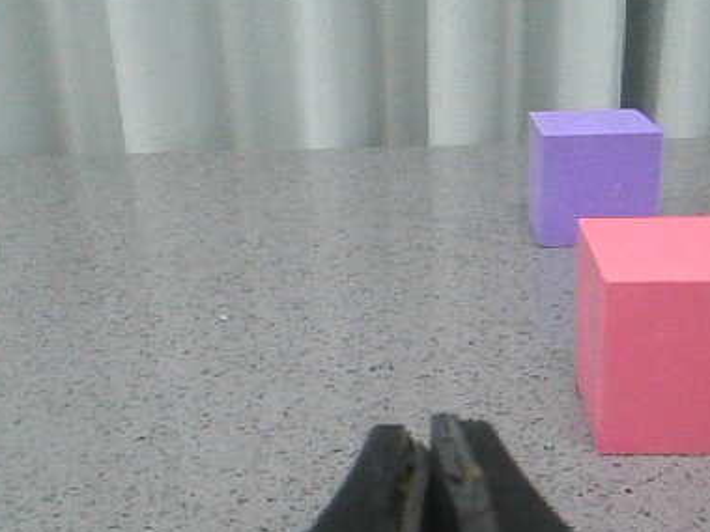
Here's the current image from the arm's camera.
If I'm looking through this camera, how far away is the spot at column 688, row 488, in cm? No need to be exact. Estimated at 27 centimetres.
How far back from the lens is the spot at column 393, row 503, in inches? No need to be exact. Close to 4 inches.
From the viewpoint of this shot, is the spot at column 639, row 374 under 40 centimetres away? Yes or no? yes
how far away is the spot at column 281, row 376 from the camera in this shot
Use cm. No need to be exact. About 36 centimetres.
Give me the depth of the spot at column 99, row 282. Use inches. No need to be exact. I'd estimate 18 inches.
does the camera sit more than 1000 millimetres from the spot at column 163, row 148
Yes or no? no
